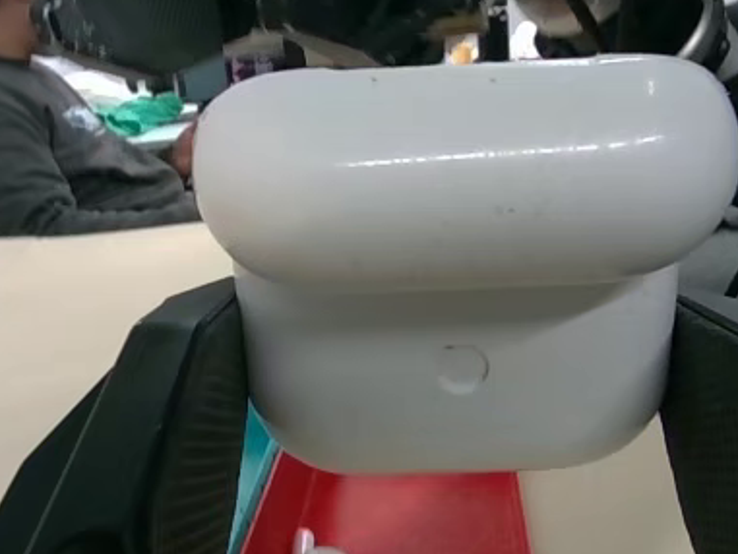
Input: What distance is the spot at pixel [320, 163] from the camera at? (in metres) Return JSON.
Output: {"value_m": 0.074}
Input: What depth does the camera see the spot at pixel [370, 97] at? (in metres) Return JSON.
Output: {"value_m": 0.077}
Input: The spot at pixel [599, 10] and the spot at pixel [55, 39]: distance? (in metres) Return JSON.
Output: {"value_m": 0.215}
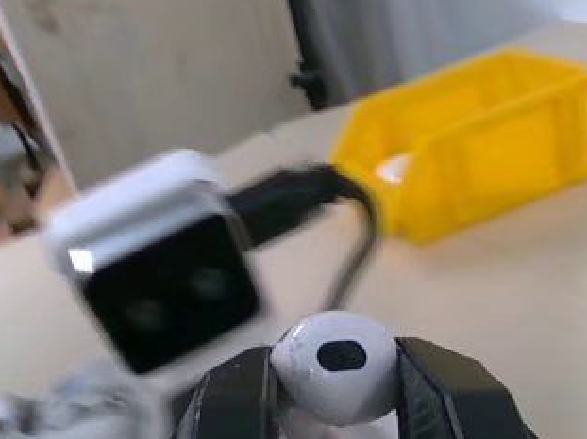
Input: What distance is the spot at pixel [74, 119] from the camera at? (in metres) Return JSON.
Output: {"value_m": 1.115}
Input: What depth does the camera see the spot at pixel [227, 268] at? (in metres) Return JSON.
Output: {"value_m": 0.202}
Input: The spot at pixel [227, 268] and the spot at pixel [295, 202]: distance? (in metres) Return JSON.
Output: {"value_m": 0.032}
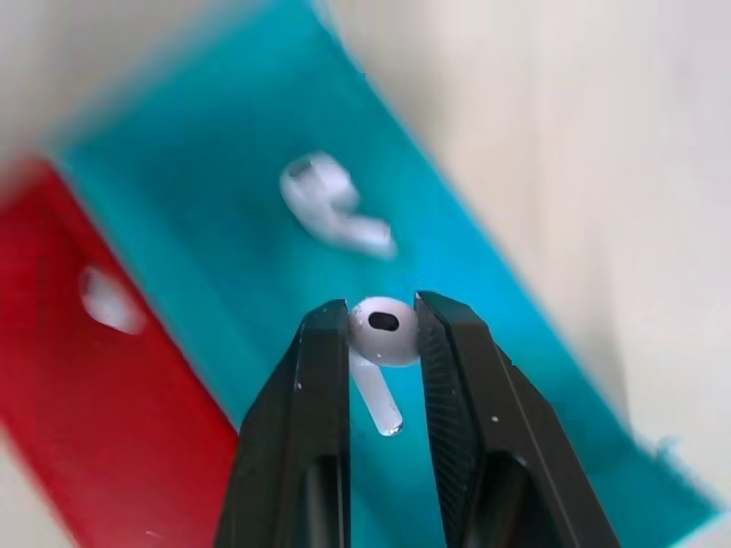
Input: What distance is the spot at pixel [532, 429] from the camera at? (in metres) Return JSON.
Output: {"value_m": 0.061}
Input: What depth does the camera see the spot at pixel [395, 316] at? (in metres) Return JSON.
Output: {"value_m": 0.098}
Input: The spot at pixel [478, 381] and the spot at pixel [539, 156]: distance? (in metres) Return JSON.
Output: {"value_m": 0.109}
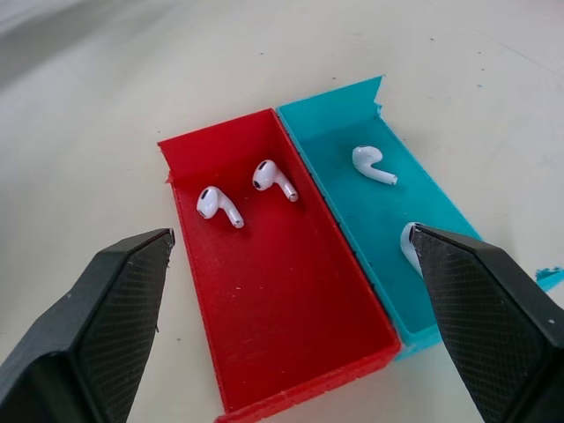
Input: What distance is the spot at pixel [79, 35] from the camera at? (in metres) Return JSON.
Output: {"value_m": 0.374}
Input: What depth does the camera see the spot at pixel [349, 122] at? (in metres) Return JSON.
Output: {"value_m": 0.252}
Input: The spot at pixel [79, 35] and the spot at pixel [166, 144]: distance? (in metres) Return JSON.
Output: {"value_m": 0.262}
